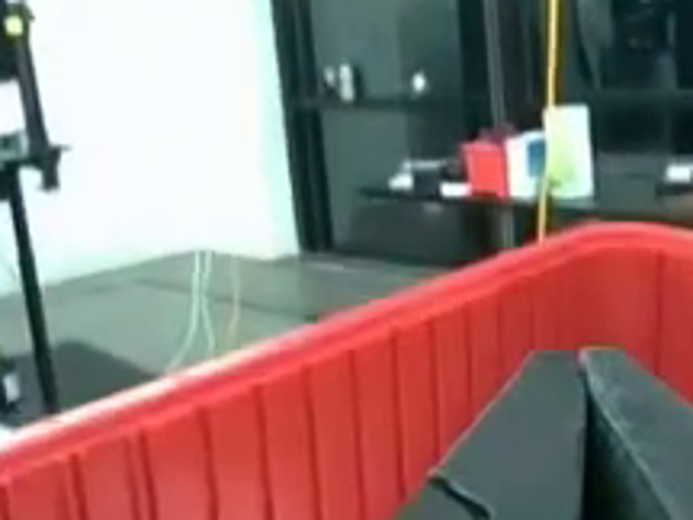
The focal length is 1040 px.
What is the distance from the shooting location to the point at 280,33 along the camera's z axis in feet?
19.527

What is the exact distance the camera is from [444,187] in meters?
2.917

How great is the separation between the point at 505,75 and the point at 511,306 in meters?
4.491

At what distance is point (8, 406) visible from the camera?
3.589 m

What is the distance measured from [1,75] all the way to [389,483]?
118.98 inches

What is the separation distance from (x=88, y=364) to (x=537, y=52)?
244.9 centimetres

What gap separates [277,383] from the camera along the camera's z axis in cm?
51.3

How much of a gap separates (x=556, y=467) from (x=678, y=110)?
184.15 inches

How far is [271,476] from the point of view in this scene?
1.697 ft

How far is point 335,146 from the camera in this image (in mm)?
5944

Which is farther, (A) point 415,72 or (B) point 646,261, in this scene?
(A) point 415,72

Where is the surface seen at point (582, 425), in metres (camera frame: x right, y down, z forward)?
(0.019, 0.013, 0.084)

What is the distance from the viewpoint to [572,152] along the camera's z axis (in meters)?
2.586

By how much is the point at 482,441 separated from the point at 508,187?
2.639 meters

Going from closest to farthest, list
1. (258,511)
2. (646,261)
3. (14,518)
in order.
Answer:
(14,518)
(258,511)
(646,261)

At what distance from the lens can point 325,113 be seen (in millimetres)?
5915

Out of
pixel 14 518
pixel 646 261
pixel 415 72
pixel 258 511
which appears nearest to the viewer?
pixel 14 518

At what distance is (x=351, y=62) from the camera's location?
570.5 centimetres

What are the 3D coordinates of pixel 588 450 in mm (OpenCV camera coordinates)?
(20, 15, 82)

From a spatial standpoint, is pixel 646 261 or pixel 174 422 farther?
pixel 646 261

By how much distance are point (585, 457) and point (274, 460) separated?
1.468 feet

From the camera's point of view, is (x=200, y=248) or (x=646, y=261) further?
(x=200, y=248)

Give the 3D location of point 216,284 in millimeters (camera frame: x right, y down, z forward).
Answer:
(-616, 114, 5253)
